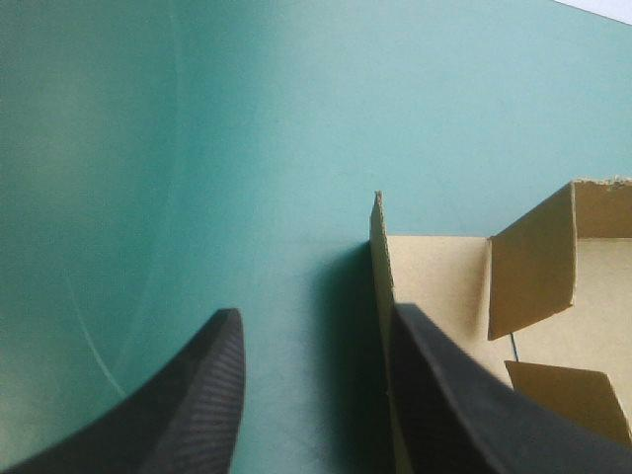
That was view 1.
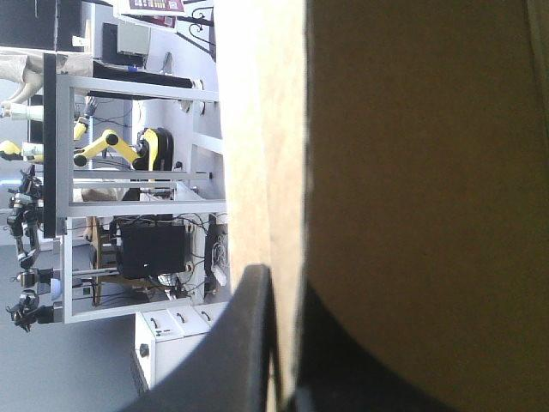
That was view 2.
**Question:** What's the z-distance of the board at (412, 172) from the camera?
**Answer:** It's 9.7 cm away.

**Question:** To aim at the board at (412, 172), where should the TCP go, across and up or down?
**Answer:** The offset is 3.0 cm to the right and 4.0 cm up.

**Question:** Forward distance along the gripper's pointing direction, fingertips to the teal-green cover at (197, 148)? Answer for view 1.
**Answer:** Approx. 27.4 cm.

